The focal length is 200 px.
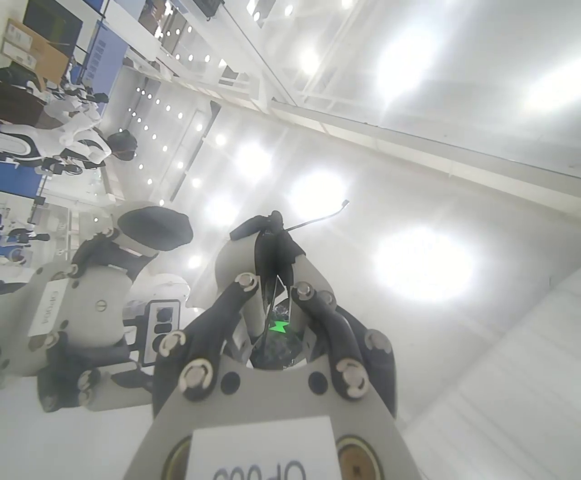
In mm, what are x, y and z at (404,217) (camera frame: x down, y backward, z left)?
(-246, -2383, -1476)

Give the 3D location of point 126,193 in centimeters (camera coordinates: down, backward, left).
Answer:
(-130.3, -587.6, 444.0)

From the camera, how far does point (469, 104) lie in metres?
2.277

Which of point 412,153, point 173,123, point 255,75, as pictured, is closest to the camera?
point 412,153

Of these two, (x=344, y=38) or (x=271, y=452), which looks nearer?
(x=271, y=452)

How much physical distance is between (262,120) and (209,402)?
5.083m

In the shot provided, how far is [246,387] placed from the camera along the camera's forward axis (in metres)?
0.062

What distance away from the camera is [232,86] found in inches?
179.37

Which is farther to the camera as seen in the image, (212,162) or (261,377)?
(212,162)

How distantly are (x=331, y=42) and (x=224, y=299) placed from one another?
4.878 metres

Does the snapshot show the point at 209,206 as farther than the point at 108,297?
Yes

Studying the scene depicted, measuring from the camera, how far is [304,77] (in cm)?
371.9

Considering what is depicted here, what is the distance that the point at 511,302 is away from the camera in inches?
68.12

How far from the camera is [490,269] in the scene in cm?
186.5

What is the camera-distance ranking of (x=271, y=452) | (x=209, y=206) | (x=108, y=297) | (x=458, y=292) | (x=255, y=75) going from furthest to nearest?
(x=209, y=206), (x=255, y=75), (x=458, y=292), (x=108, y=297), (x=271, y=452)

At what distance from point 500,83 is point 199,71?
20.454 ft

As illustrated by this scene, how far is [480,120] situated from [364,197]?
4.441 ft

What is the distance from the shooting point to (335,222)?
2.864m

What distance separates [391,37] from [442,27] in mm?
582

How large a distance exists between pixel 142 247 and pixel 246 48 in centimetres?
394.3

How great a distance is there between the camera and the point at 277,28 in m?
4.249

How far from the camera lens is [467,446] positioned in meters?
1.519

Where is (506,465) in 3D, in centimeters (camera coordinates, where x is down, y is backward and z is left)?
(153.4, -136.7, -153.7)
